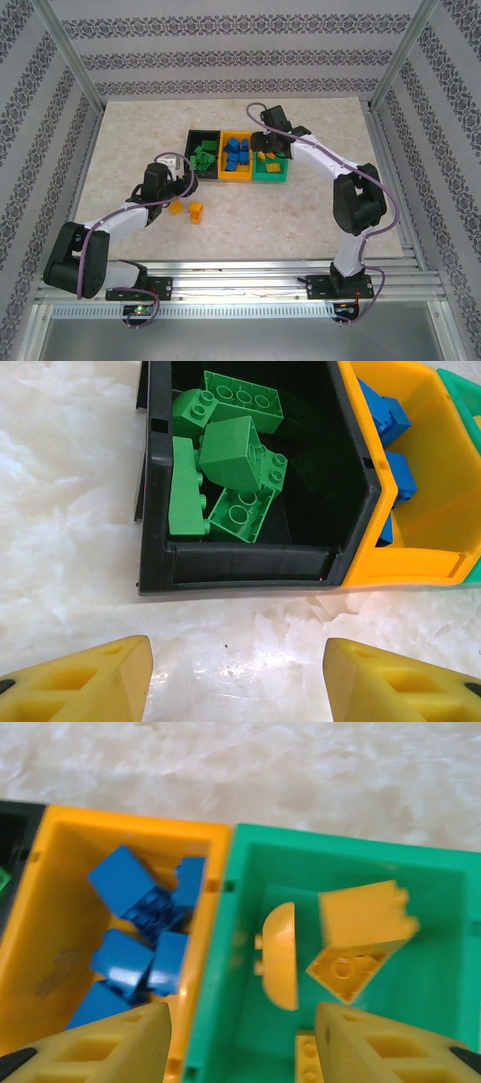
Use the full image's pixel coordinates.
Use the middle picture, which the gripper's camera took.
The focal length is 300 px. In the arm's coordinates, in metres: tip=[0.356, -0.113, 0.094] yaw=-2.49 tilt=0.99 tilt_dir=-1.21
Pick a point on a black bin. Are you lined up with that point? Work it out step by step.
Black bin: at (248, 562)
Going straight down, the gripper lands at: (178, 668)
Offset right in the image ≈ 0.023 m
Offset up in the image ≈ 0.049 m
Image right, in the arm's axes = (cos(yaw), sin(yaw)) = (cos(-2.49), sin(-2.49)) = (-0.795, -0.606)
Image up, in the arm's axes = (-sin(yaw), cos(yaw)) = (0.606, -0.795)
Move = offset right · image right + offset up · image up = 0.023 · (-0.795, -0.606) + 0.049 · (0.606, -0.795) = (0.011, -0.053) m
Target = tip + move = (0.356, -0.113) + (0.011, -0.053) = (0.367, -0.166) m
Length of the move = √(0.011² + (-0.053)²) = 0.054 m
Lined up (within 0.02 m)? 0.054 ≥ 0.02, so no
